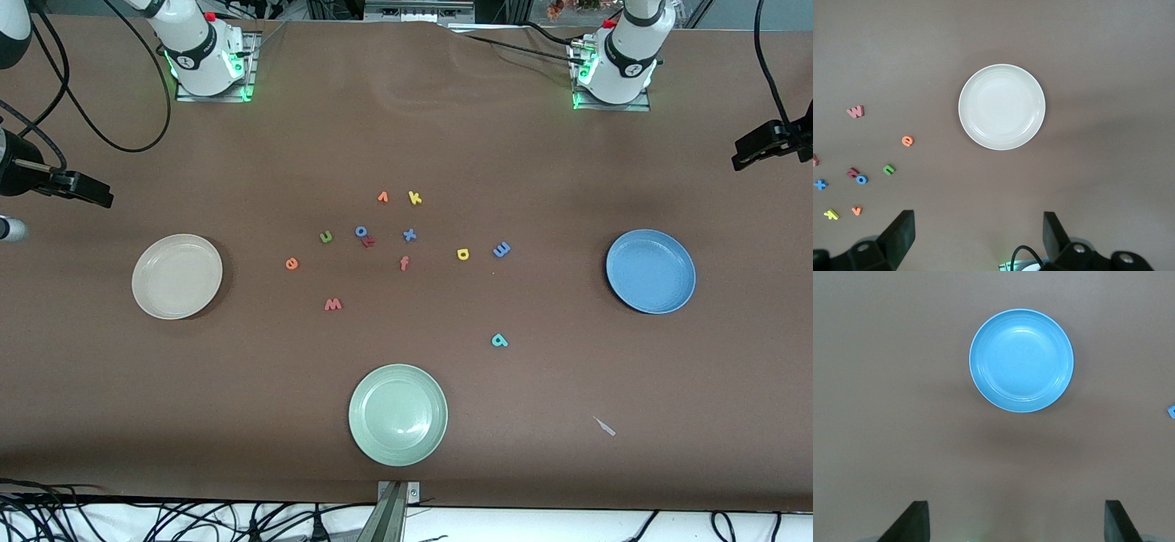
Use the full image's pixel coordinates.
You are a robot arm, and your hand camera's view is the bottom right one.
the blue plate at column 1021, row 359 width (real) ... 197 millimetres.
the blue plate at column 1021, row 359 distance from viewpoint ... 579 millimetres.
